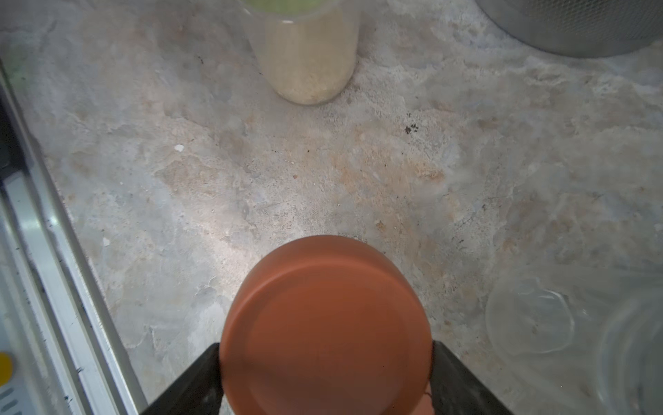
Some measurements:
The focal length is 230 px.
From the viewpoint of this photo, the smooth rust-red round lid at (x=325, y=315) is 78 mm away.
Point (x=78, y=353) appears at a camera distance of 217 mm.
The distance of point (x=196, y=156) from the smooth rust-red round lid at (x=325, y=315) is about 211 mm.
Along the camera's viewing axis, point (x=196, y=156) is 226 mm out.
